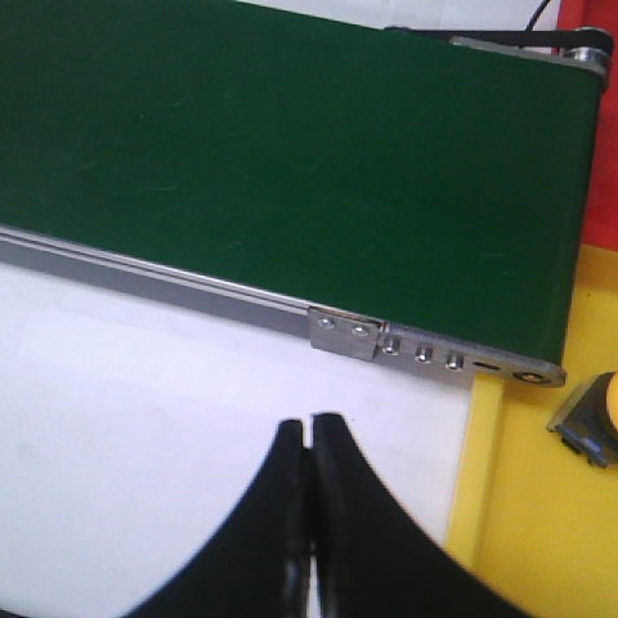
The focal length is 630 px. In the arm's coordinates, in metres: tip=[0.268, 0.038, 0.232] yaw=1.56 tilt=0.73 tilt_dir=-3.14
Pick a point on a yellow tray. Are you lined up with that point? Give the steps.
Yellow tray: at (542, 516)
Going straight down, the gripper lands at: (325, 516)
Gap right in the image ≈ 0.106 m
Gap up in the image ≈ -0.002 m
Image right, in the arm's axes = (cos(yaw), sin(yaw)) = (cos(1.56), sin(1.56)) = (0.011, 1.000)
Image up, in the arm's axes = (-sin(yaw), cos(yaw)) = (-1.000, 0.011)
Move = gap right × image right + gap up × image up = 0.106 × (0.011, 1.000) + (-0.002) × (-1.000, 0.011) = (0.003, 0.106) m
Target = tip + move = (0.268, 0.038) + (0.003, 0.106) = (0.271, 0.144) m
Distance to move = √(0.003² + 0.106²) = 0.106 m
Lined up (within 0.02 m)? 0.106 ≥ 0.02, so no
